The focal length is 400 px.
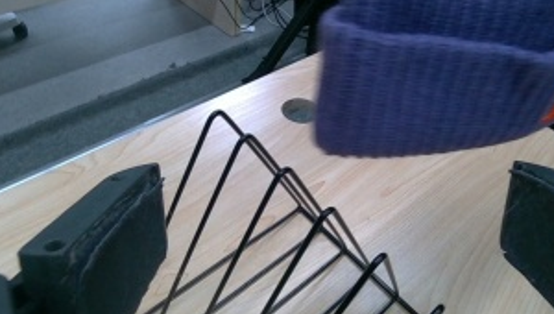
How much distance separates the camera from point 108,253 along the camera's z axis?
0.070 meters

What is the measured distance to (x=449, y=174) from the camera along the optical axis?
45.5 centimetres

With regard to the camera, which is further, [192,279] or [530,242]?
[192,279]

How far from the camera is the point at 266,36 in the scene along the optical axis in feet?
5.644

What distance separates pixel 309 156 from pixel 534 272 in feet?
1.239

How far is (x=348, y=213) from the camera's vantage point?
406mm

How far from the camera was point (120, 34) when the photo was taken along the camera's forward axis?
164.1 centimetres

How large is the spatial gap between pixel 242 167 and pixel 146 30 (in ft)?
4.717

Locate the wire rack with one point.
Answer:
(277,250)

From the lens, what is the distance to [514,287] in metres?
0.360

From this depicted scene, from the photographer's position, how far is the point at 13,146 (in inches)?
46.74

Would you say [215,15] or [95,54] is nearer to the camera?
[95,54]

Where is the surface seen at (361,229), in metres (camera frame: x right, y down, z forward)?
(0.083, 0.072, 0.393)

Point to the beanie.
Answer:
(488, 39)

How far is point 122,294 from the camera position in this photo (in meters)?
0.076

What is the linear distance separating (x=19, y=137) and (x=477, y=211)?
127.2 centimetres

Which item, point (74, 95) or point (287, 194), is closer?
point (287, 194)

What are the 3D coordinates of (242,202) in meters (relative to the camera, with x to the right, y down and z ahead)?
(-0.034, 0.046, 0.406)

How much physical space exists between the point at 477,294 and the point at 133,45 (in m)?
1.554
